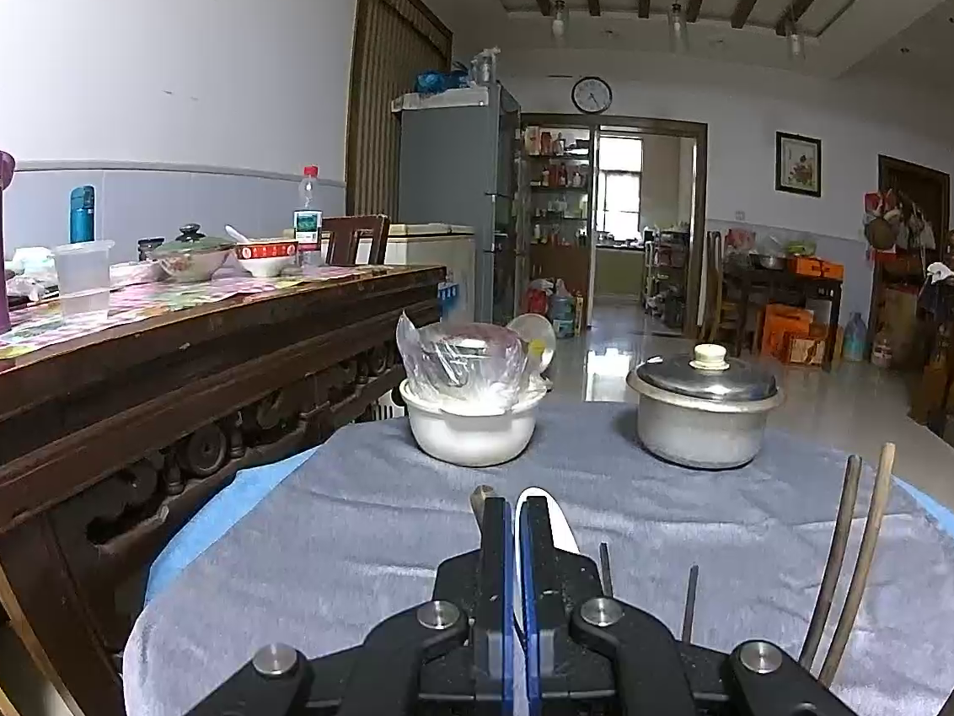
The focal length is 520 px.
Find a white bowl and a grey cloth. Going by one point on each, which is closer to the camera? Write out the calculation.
White bowl: pixel (462, 440), depth ≈ 59.5 cm
Grey cloth: pixel (345, 546), depth ≈ 43.9 cm
Compare the depths: 43.9 < 59.5
Closer: grey cloth
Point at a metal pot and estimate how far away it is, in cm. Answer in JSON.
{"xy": [705, 406], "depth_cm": 57.5}
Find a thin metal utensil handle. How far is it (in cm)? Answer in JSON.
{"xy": [887, 452], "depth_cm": 13.1}
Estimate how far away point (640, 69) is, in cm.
410.0
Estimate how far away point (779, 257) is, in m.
3.678
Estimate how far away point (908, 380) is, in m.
3.396
